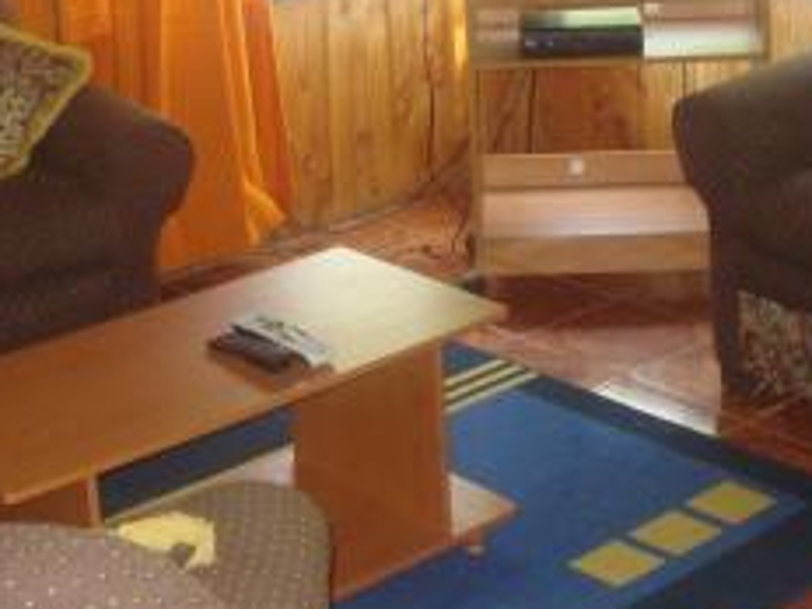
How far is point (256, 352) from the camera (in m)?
3.613
